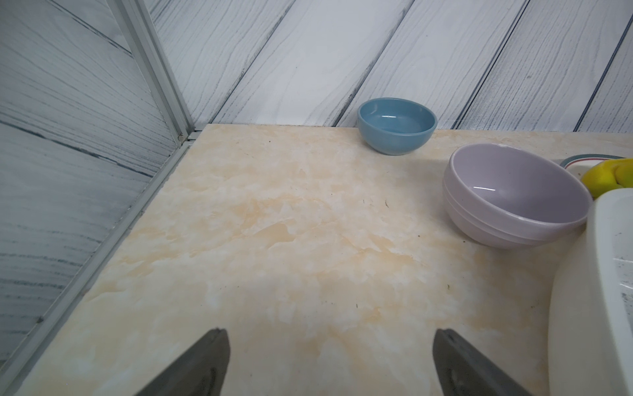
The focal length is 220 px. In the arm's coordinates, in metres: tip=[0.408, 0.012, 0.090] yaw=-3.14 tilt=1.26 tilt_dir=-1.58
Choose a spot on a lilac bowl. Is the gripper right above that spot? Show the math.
Lilac bowl: at (513, 199)
Going straight down, the gripper lands at: (319, 375)
Error right in the picture ≈ 0.215 m
Error up in the picture ≈ 0.150 m
Picture right, in the arm's axes = (cos(yaw), sin(yaw)) = (cos(-3.14), sin(-3.14)) = (-1.000, -0.002)
Picture up, in the arm's axes = (-sin(yaw), cos(yaw)) = (0.002, -1.000)
Move = error right × picture right + error up × picture up = 0.215 × (-1.000, -0.002) + 0.150 × (0.002, -1.000) = (-0.215, -0.150) m
Target = tip + move = (0.408, 0.012) + (-0.215, -0.150) = (0.193, -0.138) m
Length of the move = √((-0.215)² + (-0.150)²) = 0.262 m
Lined up (within 0.02 m)? 0.262 ≥ 0.02, so no
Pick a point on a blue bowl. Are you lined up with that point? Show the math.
Blue bowl: at (397, 125)
Going straight down, the gripper lands at: (319, 375)
Error right in the picture ≈ 0.131 m
Error up in the picture ≈ 0.331 m
Picture right, in the arm's axes = (cos(yaw), sin(yaw)) = (cos(-3.14), sin(-3.14)) = (-1.000, -0.002)
Picture up, in the arm's axes = (-sin(yaw), cos(yaw)) = (0.002, -1.000)
Move = error right × picture right + error up × picture up = 0.131 × (-1.000, -0.002) + 0.331 × (0.002, -1.000) = (-0.130, -0.331) m
Target = tip + move = (0.408, 0.012) + (-0.130, -0.331) = (0.278, -0.319) m
Length of the move = √((-0.130)² + (-0.331)²) = 0.356 m
Lined up (within 0.02 m)? 0.356 ≥ 0.02, so no
